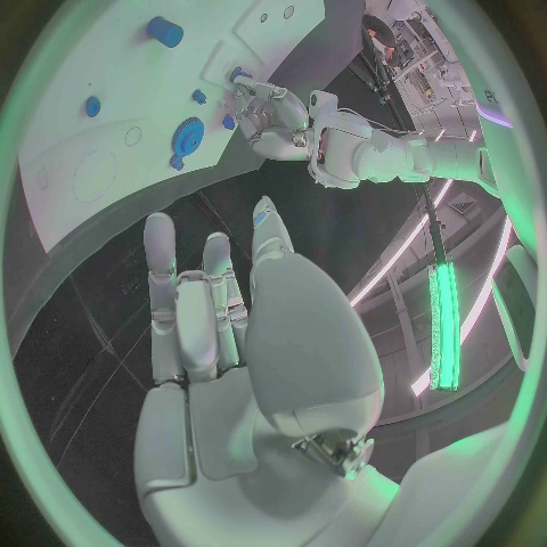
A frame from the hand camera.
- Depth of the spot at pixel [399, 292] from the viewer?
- roughly 202 cm
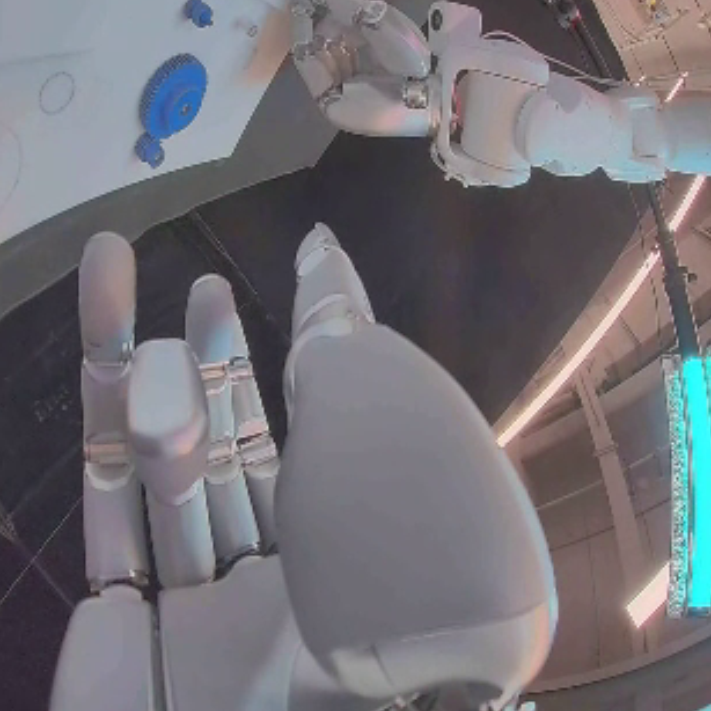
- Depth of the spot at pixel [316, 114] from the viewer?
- roughly 49 cm
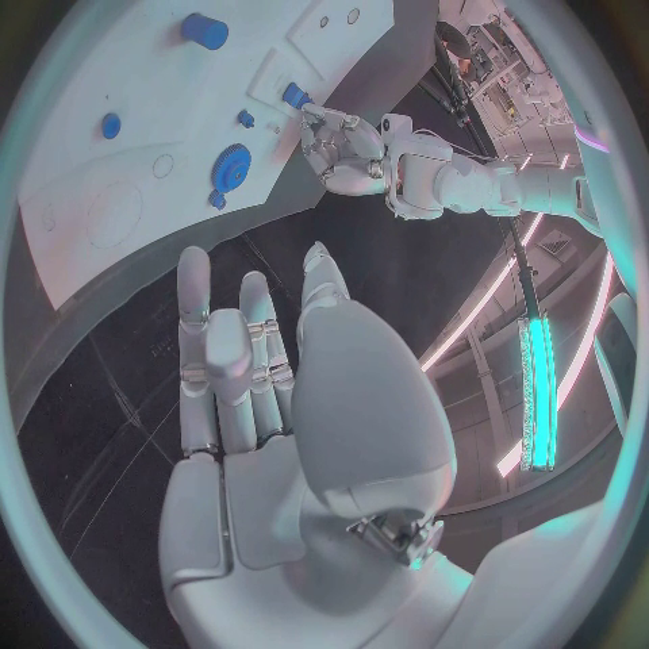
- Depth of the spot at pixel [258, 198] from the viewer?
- roughly 33 cm
